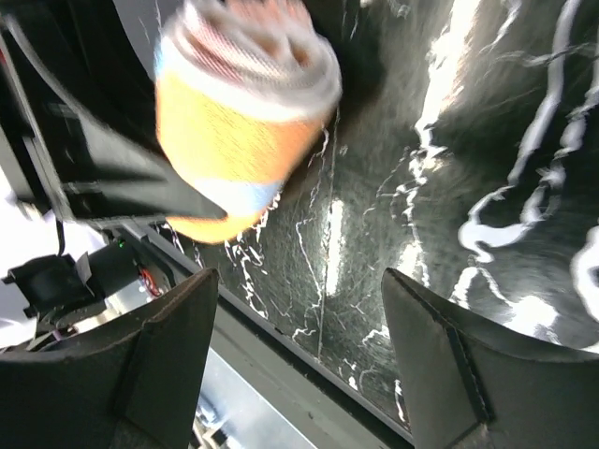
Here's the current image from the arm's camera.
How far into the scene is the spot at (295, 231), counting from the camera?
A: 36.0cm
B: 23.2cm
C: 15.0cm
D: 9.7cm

B

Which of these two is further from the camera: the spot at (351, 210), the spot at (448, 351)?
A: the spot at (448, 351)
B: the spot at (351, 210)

B

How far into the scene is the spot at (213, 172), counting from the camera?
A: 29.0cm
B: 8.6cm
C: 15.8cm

C

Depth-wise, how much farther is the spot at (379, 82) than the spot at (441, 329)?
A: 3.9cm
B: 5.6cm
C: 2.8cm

B

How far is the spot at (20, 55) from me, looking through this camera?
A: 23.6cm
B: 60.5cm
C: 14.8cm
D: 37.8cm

C

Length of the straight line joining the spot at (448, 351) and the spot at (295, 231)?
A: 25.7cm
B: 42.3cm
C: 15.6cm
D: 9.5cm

C

